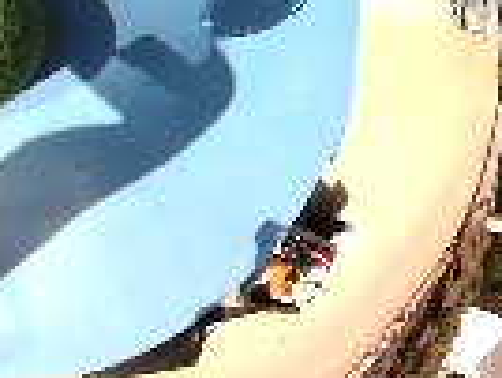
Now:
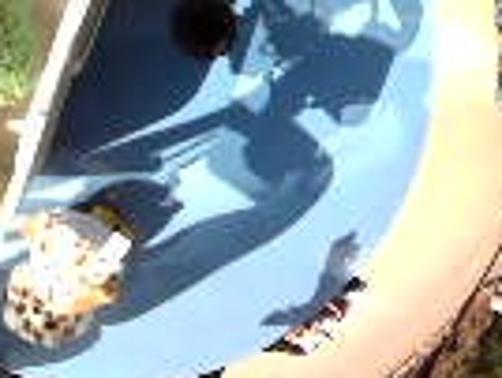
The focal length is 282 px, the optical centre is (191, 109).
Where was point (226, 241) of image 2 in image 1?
[58, 170]
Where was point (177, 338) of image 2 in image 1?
[50, 315]
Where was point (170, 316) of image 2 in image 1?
[23, 284]
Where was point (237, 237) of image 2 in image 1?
[75, 164]
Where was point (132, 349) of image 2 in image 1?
[0, 331]
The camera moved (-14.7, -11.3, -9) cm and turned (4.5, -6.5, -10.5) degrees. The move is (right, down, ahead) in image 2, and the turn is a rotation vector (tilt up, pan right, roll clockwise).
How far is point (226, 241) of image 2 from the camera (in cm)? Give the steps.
In image 1: (58, 170)
Lens distortion: too large to triangulate
Depth ≈ 33.8 cm
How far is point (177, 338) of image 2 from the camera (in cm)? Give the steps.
In image 1: (50, 315)
Lens distortion: too large to triangulate
Depth ≈ 33.5 cm
